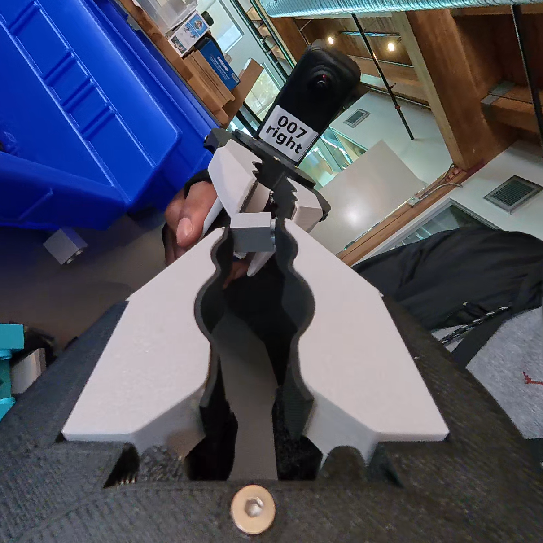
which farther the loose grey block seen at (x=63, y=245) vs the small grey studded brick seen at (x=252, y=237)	loose grey block
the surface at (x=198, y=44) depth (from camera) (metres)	1.42
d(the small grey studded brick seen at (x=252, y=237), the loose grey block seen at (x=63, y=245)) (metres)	0.13
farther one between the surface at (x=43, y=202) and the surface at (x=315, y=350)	surface at (x=43, y=202)
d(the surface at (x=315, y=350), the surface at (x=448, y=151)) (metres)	5.46
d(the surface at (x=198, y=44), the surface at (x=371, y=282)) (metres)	1.39
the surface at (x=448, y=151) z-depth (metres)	4.79
